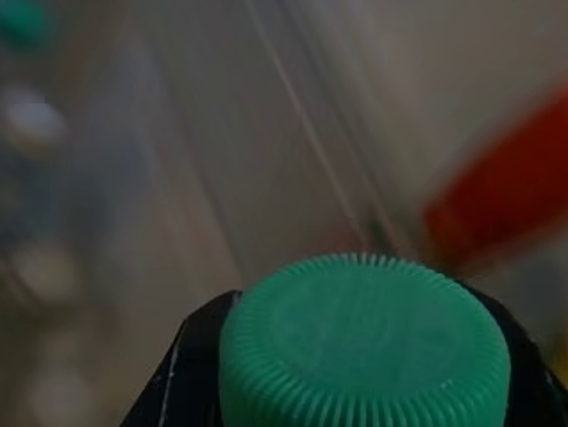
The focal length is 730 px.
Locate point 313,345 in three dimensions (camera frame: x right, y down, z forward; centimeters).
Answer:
(0.3, 1.2, 6.8)

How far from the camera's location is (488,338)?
0.233 ft

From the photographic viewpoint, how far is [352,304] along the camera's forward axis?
0.240 feet

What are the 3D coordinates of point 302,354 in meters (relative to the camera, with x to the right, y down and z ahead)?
(0.002, 0.013, 0.067)

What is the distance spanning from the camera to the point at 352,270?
0.257 ft

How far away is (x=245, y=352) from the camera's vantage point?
0.07 metres

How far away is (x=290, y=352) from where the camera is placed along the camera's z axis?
0.07 m

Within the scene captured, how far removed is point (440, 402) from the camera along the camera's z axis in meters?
0.06

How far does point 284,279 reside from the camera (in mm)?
77

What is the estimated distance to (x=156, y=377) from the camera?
7.5 centimetres

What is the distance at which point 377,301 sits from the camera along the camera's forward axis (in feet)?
0.24
